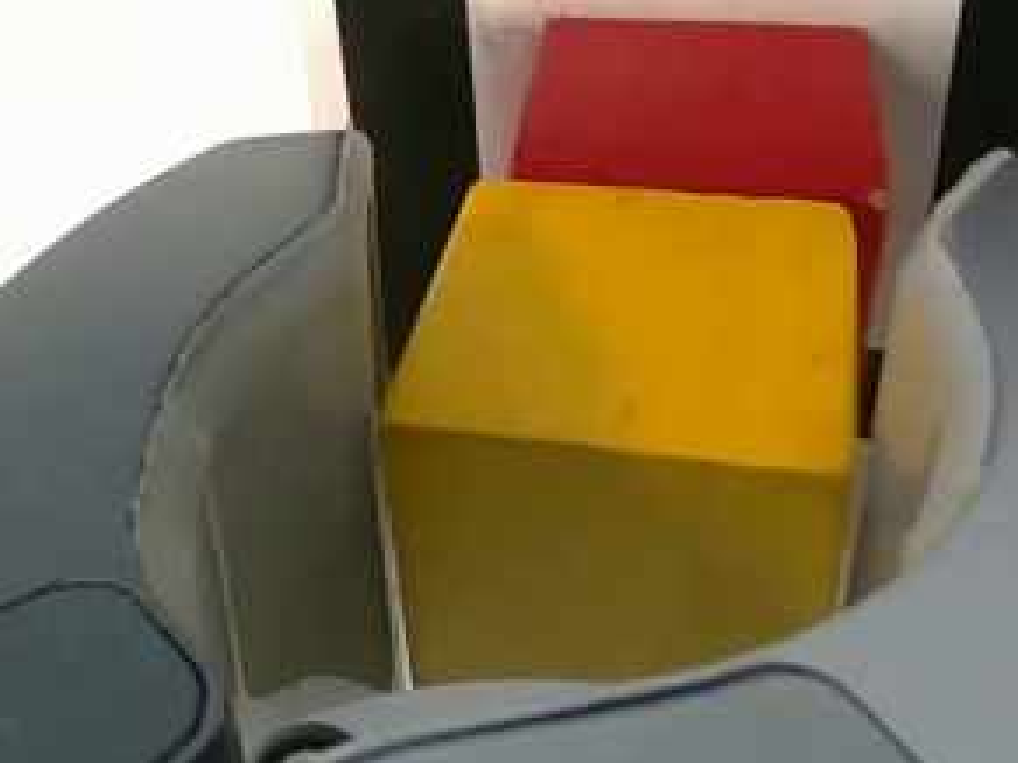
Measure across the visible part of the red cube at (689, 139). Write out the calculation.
Real size ≈ 4.2 cm
Opposite edges: (525, 103), (887, 184)
Size in pixels = √((887 - 525)² + (184 - 103)²) = 371 px
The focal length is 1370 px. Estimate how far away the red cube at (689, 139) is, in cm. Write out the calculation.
Depth = focal length × real size / size in pixels = 1370 × 4.2 / 371 = 15.5 cm
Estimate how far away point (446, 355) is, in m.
0.124
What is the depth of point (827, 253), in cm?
12.9
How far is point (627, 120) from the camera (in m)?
0.157
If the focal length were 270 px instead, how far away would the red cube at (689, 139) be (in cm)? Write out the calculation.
Depth = focal length × real size / size in pixels = 270 × 4.2 / 371 = 3.1 cm
